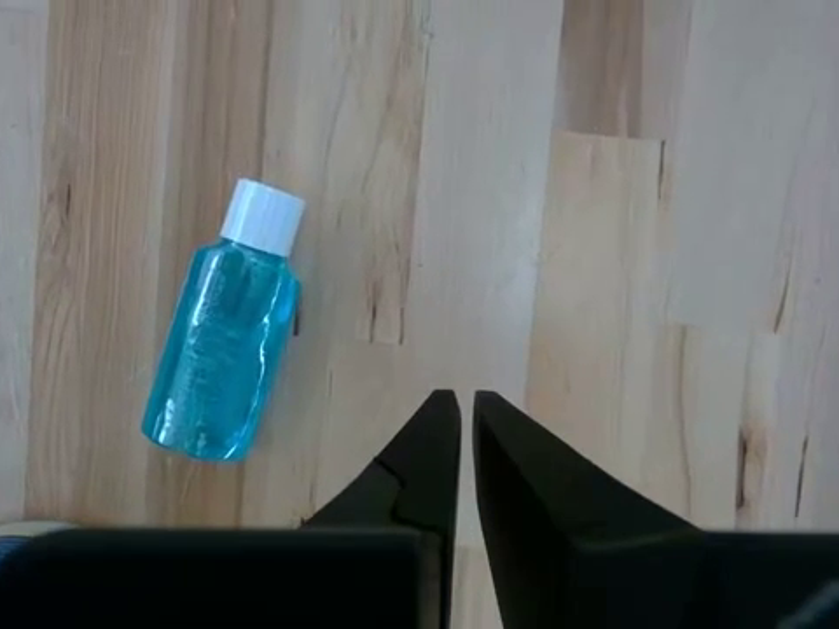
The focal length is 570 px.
Query: How far left/right must the TCP travel to sit in line with the small blue bottle in cm? A rough figure will do.
Result: Close to 7 cm left.
Query: How far left/right must the TCP travel to sit in line with the white cap at (264,210) in cm? A rough figure will do.
Result: Close to 6 cm left.
Query: How far in the gripper's pointing direction does the small blue bottle lie beyond the fingertips in cm? A rough figure will do.
Result: I'd say 7 cm.
Query: My camera shows the white cap at (264,210); should I move up or down in this frame to point straight at it?
Result: Go up to aim at the white cap at (264,210).
Query: How far ahead of your fingertips is the white cap at (264,210), counting only the way the gripper faces in cm? A rough figure will do.
Result: 8 cm ahead.
